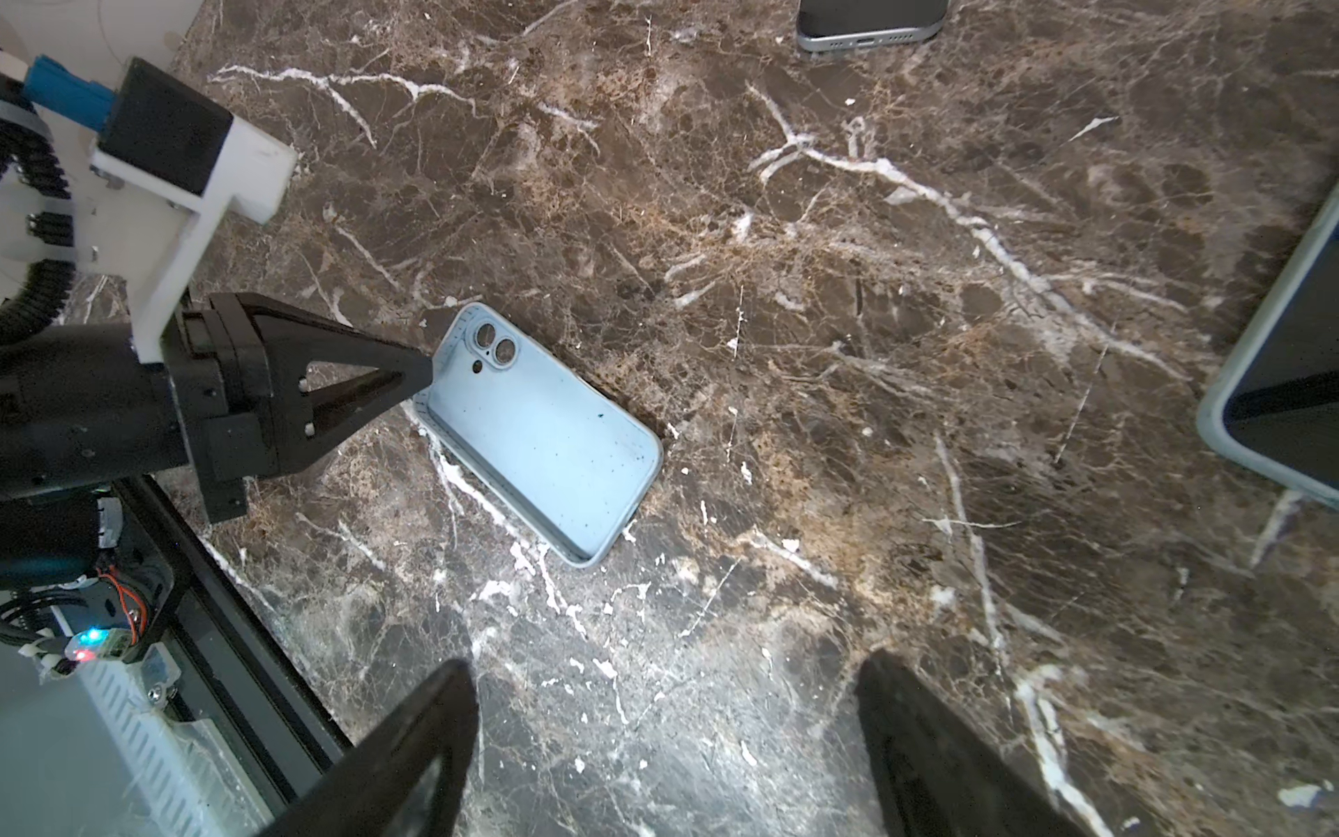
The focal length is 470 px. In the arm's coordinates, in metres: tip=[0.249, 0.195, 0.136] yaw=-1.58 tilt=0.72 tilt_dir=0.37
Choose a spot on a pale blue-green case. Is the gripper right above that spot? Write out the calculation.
Pale blue-green case: at (560, 451)
Spot straight below the gripper: (750, 589)
Gap right in the picture ≈ -0.099 m
Gap up in the picture ≈ 0.062 m
Picture right, in the arm's axes = (cos(yaw), sin(yaw)) = (cos(-1.58), sin(-1.58)) = (-0.009, -1.000)
Picture up, in the arm's axes = (-sin(yaw), cos(yaw)) = (1.000, -0.009)
Move = gap right × picture right + gap up × picture up = -0.099 × (-0.009, -1.000) + 0.062 × (1.000, -0.009) = (0.063, 0.098) m
Goal = tip + move = (0.249, 0.195) + (0.063, 0.098) = (0.312, 0.293) m
Length of the move = √(0.063² + 0.098²) = 0.117 m
Lined up (within 0.02 m)? 0.117 ≥ 0.02, so no
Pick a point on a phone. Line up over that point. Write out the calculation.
Phone: at (830, 30)
Spot straight below the gripper: (750, 589)
Gap right in the picture ≈ 0.051 m
Gap up in the picture ≈ 0.254 m
Picture right, in the arm's axes = (cos(yaw), sin(yaw)) = (cos(-1.58), sin(-1.58)) = (-0.009, -1.000)
Picture up, in the arm's axes = (-sin(yaw), cos(yaw)) = (1.000, -0.009)
Move = gap right × picture right + gap up × picture up = 0.051 × (-0.009, -1.000) + 0.254 × (1.000, -0.009) = (0.254, -0.053) m
Goal = tip + move = (0.249, 0.195) + (0.254, -0.053) = (0.503, 0.142) m
Length of the move = √(0.254² + (-0.053)²) = 0.259 m
Lined up before the move (within 0.02 m)? 0.259 ≥ 0.02, so no
